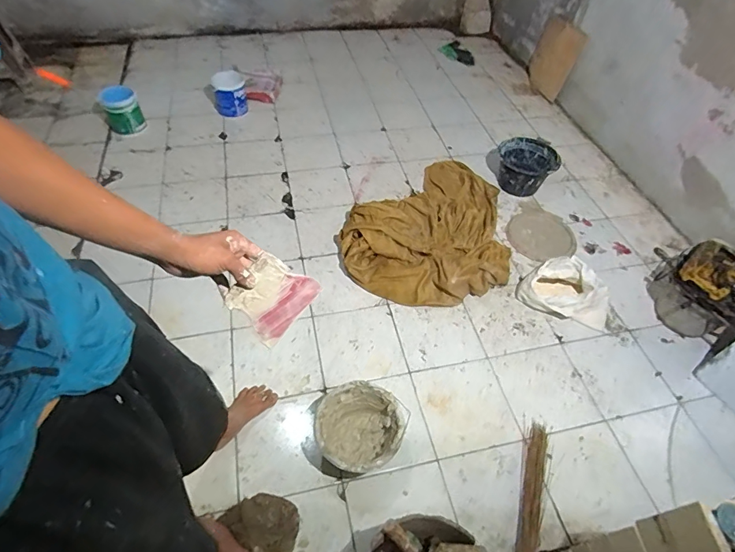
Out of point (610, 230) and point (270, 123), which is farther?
point (270, 123)

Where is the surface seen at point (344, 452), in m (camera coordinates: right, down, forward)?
(-0.071, 0.542, 1.298)

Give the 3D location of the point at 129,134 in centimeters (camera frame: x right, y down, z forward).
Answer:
(-127.4, -75.7, 226.2)

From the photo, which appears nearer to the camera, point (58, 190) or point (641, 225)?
point (58, 190)

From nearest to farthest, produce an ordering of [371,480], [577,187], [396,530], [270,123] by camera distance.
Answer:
[396,530]
[371,480]
[577,187]
[270,123]

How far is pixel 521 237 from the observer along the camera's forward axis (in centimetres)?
193.9

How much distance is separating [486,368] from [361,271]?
1.967ft

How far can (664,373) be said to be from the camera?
5.092 feet

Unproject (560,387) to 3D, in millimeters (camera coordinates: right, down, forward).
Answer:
(674, 391, 1482)

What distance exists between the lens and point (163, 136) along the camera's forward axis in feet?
7.598

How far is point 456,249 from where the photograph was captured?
1.832m

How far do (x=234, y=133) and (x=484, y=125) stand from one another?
1457 mm

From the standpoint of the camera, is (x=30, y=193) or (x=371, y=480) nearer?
(x=30, y=193)

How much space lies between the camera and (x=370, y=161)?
7.425 ft

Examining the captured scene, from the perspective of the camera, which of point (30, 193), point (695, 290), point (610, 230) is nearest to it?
point (30, 193)

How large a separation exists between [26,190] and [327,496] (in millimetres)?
1102

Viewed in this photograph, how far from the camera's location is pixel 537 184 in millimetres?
2017

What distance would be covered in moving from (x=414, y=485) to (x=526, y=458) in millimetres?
365

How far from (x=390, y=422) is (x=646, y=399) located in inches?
36.49

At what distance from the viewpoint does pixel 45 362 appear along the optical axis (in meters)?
0.355

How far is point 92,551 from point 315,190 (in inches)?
69.52

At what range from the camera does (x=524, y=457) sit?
4.356ft

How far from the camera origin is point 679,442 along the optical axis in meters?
1.386
